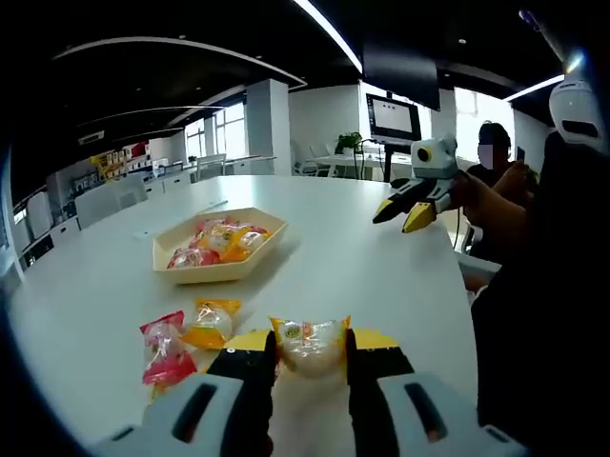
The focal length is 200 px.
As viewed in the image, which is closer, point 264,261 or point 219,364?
point 219,364

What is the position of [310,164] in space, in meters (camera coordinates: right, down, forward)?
(-0.001, -1.011, 2.852)

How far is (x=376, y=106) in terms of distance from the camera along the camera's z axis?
0.789 meters

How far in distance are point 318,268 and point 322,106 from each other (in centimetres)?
496.1

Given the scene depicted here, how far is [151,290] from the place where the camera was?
0.621 ft

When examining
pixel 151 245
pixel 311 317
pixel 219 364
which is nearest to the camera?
pixel 219 364

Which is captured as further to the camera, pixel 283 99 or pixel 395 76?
pixel 283 99

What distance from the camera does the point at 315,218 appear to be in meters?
0.395

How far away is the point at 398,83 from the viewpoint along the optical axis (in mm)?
668

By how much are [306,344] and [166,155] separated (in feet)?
26.568

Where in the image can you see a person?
(497, 162)

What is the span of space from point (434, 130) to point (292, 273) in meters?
4.722

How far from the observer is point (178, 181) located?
2010 mm

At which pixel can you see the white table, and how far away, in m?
(362, 276), 0.219 m

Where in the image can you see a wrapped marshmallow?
(309, 345)

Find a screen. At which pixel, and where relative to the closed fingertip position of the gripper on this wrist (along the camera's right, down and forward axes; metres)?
(395, 116), offset (0.426, -0.632, 0.696)

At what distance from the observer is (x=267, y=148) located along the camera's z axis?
153.19 inches

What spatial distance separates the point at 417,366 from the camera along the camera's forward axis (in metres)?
0.109

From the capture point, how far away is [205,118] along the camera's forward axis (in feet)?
16.219

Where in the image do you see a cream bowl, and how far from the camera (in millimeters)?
(215, 248), 221 millimeters

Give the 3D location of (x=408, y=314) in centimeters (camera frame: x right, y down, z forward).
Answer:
(9.1, 7.6, 15.9)

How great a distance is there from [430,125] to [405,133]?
147.77 inches
